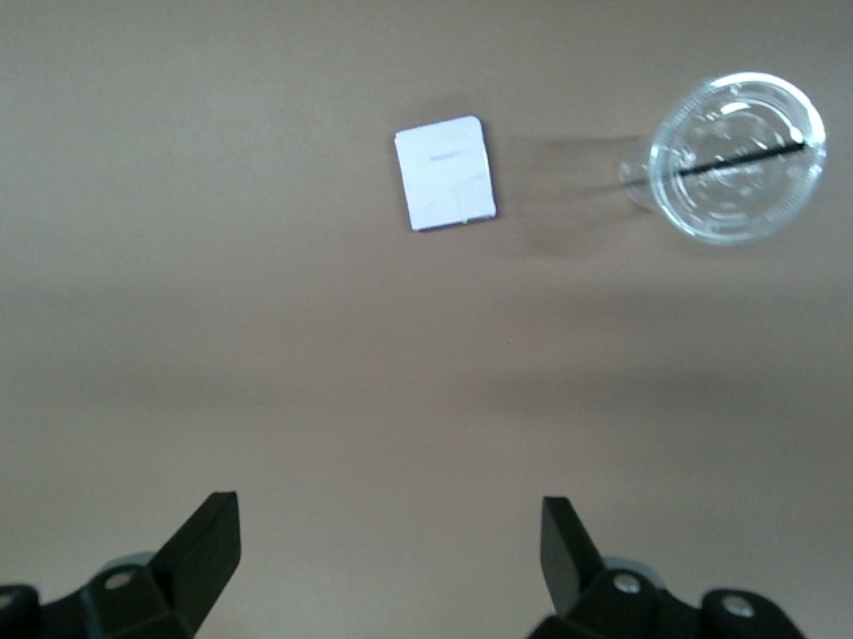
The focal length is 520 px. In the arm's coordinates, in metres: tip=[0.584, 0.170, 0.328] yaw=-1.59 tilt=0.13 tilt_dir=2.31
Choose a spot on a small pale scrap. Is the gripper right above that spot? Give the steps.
Small pale scrap: pixel (443, 156)
Going straight down, the gripper lands at: (448, 313)
Gap right in the picture ≈ -0.004 m
Gap up in the picture ≈ 0.140 m
Picture right, in the arm's axes = (cos(yaw), sin(yaw)) = (cos(-1.59), sin(-1.59)) = (-0.019, -1.000)
Picture up, in the arm's axes = (-sin(yaw), cos(yaw)) = (1.000, -0.019)
Move = gap right × picture right + gap up × picture up = -0.004 × (-0.019, -1.000) + 0.140 × (1.000, -0.019) = (0.140, 0.001) m
Goal = tip + move = (0.584, 0.170) + (0.140, 0.001) = (0.724, 0.171) m
Length of the move = √(0.140² + 0.001²) = 0.140 m
Lined up (within 0.02 m)? 0.140 ≥ 0.02, so no
